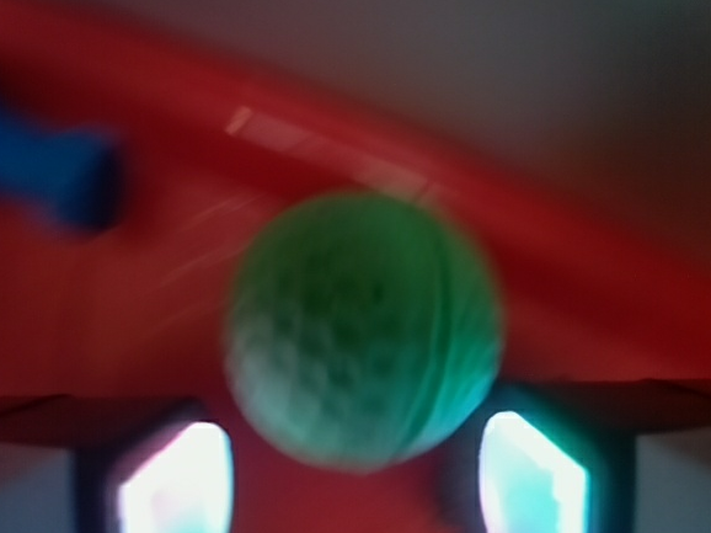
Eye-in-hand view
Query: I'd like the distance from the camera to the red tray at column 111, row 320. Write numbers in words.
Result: nine centimetres
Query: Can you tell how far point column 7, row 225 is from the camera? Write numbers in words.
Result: nine centimetres
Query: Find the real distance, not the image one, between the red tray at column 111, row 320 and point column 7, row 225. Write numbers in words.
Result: three centimetres
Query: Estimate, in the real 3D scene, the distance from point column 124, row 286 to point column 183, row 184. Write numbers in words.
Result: three centimetres
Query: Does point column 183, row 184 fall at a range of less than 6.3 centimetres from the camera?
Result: no
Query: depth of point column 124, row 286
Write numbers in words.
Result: nine centimetres
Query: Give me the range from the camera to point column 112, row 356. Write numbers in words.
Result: nine centimetres
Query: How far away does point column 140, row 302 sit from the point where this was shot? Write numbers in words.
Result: nine centimetres
